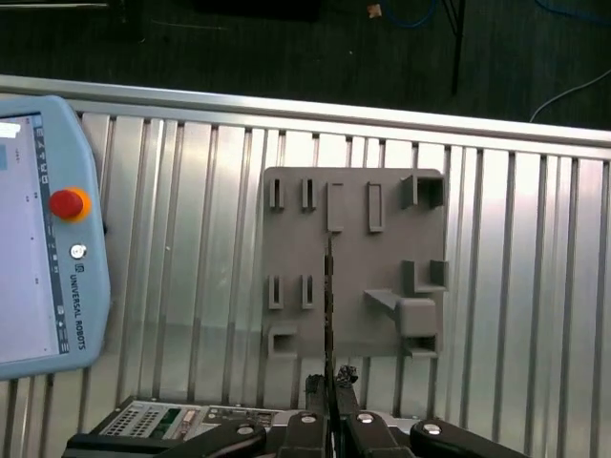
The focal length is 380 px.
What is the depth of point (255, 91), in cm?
126.1
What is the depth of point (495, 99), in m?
1.303
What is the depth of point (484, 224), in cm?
44.6
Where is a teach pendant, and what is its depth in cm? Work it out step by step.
Pixel: (38, 239)
Edges: (55, 96), (55, 371)
Size in the image = 371 - 96 = 275 px
Physical size ~ 29.1 cm
Distance = focal length * physical size / size in the image = 380 * 29.1 / 275 = 40.2 cm
